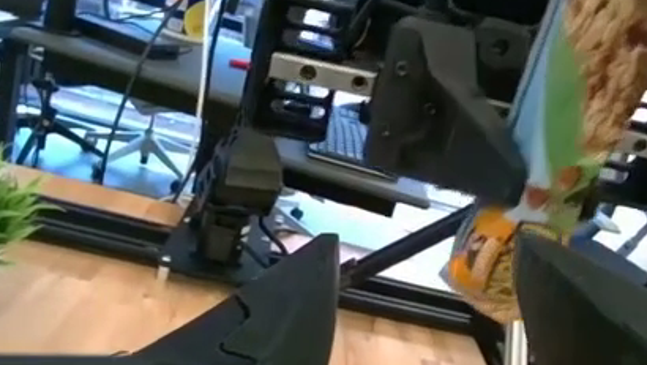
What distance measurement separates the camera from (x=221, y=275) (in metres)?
0.624

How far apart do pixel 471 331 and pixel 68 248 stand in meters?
0.521

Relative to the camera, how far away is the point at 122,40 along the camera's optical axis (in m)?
0.987

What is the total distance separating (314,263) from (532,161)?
95mm

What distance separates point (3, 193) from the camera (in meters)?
0.446

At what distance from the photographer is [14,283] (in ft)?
1.782

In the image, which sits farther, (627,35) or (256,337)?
(627,35)

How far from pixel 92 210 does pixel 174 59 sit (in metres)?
0.431

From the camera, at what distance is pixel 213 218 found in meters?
0.614

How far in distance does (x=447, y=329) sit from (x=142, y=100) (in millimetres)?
650

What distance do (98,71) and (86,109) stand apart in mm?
2145

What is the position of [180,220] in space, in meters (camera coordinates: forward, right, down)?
(0.713, -0.192, 0.051)

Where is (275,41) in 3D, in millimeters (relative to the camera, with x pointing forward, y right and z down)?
(214, -20, -59)

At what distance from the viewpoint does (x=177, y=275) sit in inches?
24.82

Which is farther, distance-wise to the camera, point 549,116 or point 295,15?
point 295,15

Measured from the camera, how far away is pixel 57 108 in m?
2.761

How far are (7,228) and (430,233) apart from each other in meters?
0.444

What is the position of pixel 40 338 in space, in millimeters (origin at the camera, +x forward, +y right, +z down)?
(487, -256, 141)

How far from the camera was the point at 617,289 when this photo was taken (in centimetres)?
7.3

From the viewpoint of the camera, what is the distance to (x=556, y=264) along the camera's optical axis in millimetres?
84

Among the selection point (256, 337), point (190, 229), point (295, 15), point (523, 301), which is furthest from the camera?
point (190, 229)

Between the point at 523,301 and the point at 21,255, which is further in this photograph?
the point at 21,255

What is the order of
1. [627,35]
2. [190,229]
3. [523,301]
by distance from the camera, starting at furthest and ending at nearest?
[190,229], [627,35], [523,301]
